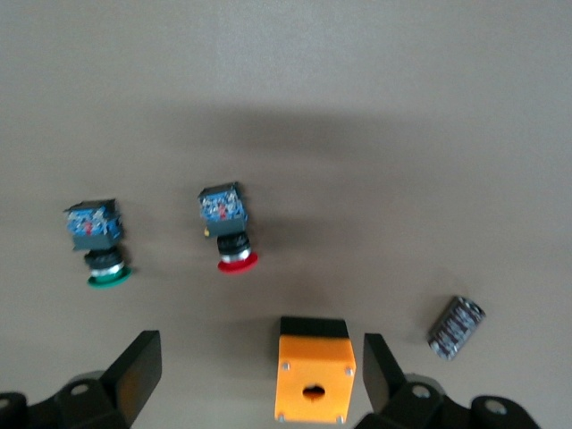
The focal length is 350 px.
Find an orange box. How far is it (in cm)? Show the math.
Pixel: (316, 361)
Edge pixels: (278, 368), (355, 373)
Apparent size = √((355 − 278)² + (373 − 368)²) = 77 px
Real size ≈ 7.1 cm
Depth = focal length × real size ÷ apparent size = 350 × 7.1 ÷ 77 = 32.3 cm
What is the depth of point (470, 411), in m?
0.099
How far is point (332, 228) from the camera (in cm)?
33.3
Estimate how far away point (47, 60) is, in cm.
27.8
